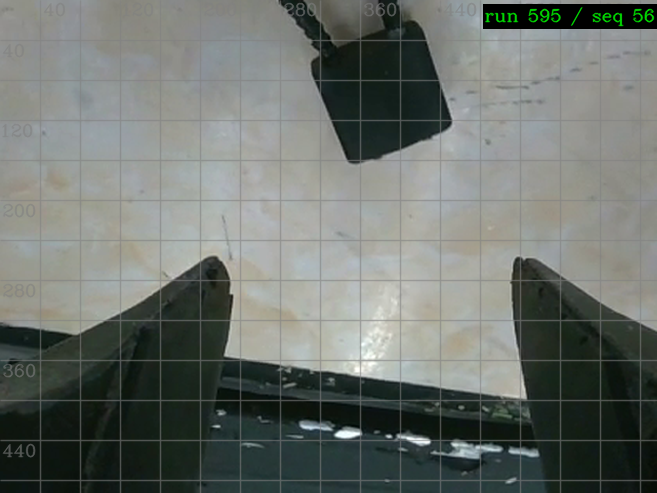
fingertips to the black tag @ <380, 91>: 5 centimeters.
